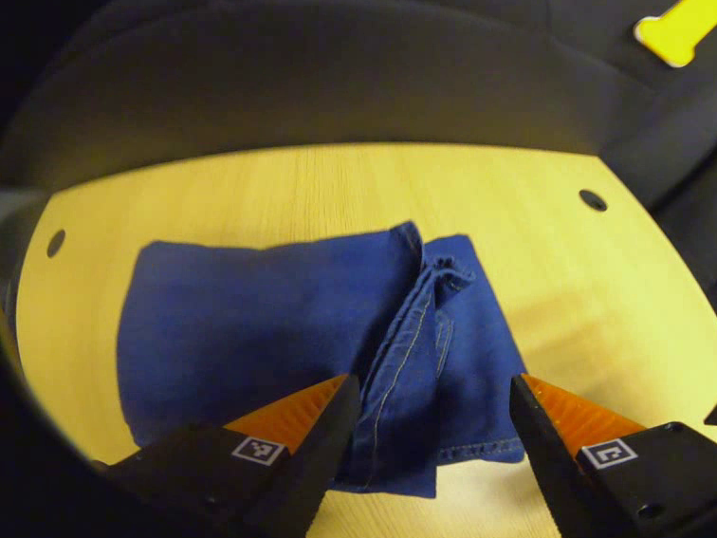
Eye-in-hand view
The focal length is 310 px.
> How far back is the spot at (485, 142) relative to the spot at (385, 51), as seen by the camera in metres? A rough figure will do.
Approximately 0.16 m.
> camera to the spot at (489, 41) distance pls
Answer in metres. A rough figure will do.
0.19 m from the camera.
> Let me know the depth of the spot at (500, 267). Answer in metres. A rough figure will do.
The depth is 0.28 m.
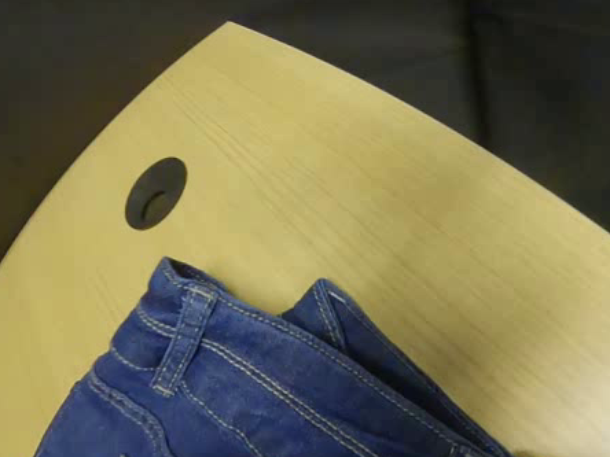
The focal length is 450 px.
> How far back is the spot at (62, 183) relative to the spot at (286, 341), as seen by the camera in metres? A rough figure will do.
Approximately 0.18 m.
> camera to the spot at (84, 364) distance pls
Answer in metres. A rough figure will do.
0.26 m from the camera.
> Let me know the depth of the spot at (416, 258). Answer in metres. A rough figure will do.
The depth is 0.20 m.
